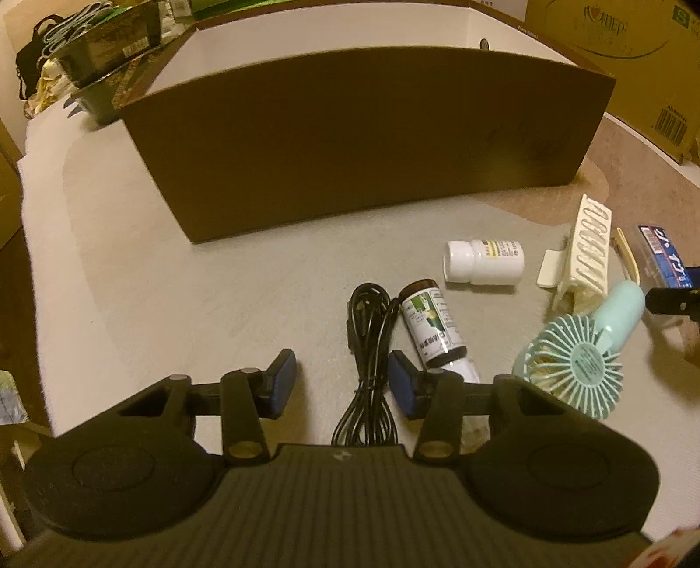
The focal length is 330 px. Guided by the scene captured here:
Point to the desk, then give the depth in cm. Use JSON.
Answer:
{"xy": [219, 271], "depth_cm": 21.1}

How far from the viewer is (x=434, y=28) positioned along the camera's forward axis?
312 mm

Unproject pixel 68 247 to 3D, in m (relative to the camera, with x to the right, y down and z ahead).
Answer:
(-0.271, -0.030, 0.240)

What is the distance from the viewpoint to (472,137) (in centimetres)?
19.0

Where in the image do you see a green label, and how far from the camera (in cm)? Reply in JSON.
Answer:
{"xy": [431, 326], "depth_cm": 15.9}

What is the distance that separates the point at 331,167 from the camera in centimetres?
19.4

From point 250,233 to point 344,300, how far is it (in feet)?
0.287

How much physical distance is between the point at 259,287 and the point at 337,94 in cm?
12.5

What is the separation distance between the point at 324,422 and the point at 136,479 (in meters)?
0.122

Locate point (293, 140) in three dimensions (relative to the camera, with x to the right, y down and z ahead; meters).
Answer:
(-0.027, -0.077, 0.171)

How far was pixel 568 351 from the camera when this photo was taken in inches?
5.27

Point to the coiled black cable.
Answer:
(368, 345)

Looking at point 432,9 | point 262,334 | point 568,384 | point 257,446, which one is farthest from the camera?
point 432,9

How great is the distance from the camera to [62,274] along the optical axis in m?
0.222

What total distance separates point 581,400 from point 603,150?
0.341 metres

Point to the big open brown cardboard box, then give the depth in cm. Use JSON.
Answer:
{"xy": [350, 140], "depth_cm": 17.9}

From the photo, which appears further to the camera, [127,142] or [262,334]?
[127,142]

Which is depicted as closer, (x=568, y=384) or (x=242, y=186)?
(x=568, y=384)

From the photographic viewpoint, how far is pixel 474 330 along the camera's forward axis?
179 mm

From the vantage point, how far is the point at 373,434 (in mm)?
139

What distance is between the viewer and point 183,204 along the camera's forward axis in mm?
190
